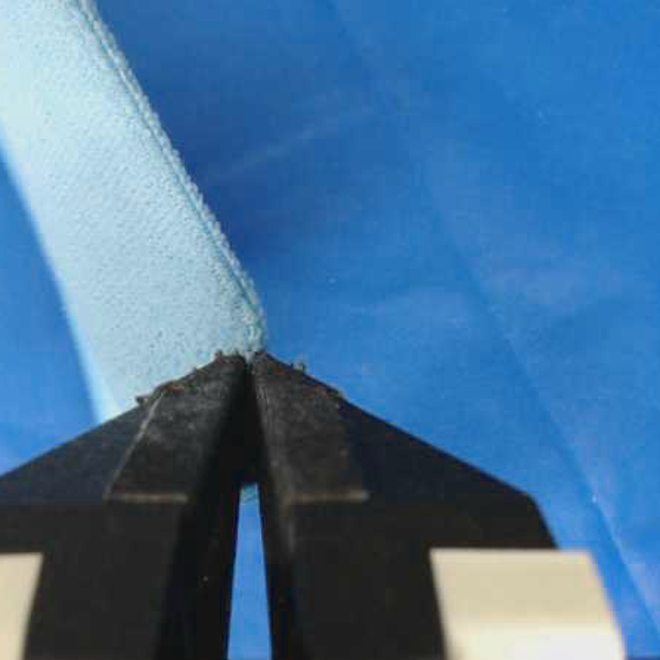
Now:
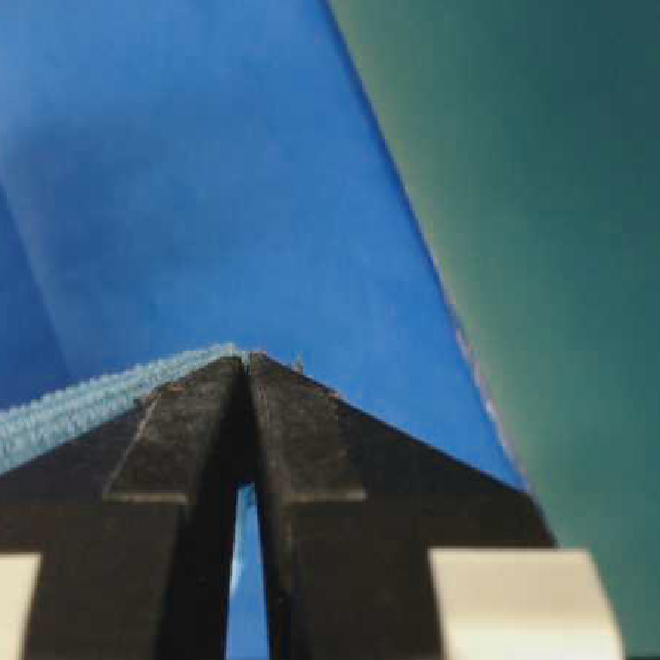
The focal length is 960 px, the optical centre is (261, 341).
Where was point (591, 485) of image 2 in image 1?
out of view
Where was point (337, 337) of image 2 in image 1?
out of view
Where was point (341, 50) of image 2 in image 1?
out of view
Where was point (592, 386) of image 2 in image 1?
out of view
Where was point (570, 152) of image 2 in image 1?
out of view
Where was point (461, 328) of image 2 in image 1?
out of view
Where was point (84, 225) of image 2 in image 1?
out of view
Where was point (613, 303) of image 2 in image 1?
out of view
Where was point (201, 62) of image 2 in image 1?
out of view
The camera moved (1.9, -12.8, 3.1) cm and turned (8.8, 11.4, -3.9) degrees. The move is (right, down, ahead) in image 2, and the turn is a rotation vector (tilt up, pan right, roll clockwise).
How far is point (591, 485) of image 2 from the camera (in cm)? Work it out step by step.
In image 1: out of view, so can't triangulate
Depth ≈ 38.1 cm
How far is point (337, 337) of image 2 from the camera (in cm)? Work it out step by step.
In image 1: out of view, so can't triangulate
Depth ≈ 37.5 cm
